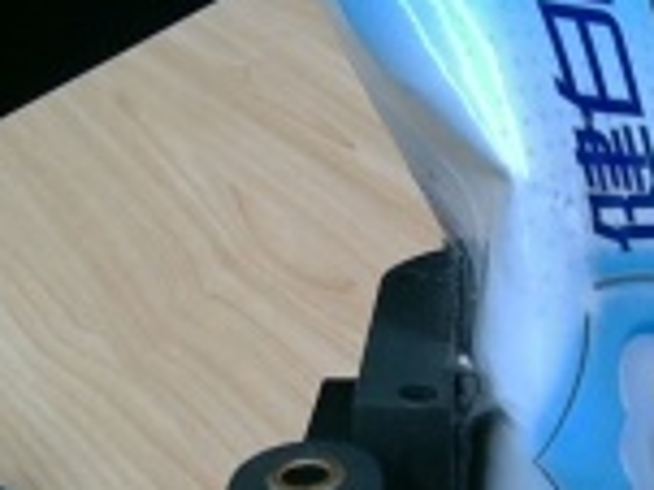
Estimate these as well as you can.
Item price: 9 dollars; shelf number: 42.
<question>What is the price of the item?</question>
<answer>The item costs 9 dollars.</answer>
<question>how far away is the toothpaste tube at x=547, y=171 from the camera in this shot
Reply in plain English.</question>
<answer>From where the picture was taken, the toothpaste tube at x=547, y=171 is about 8.3cm away.</answer>
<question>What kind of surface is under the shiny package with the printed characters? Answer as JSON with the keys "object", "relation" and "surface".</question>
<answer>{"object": "shiny package", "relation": "on", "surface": "light wood-grain surface"}</answer>
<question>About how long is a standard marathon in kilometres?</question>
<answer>A standard marathon is about 42.2 kilometres long.</answer>
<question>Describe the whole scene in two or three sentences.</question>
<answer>A glossy blue and white package with dark blue Chinese characters fills the right side of the view. A black gripper part with a round fitting is beside it at the bottom. Behind them is a light wood-grain surface, with a dark area in the top left corner.</answer>
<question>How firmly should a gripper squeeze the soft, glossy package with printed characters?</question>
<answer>Gently, to avoid squashing it</answer>
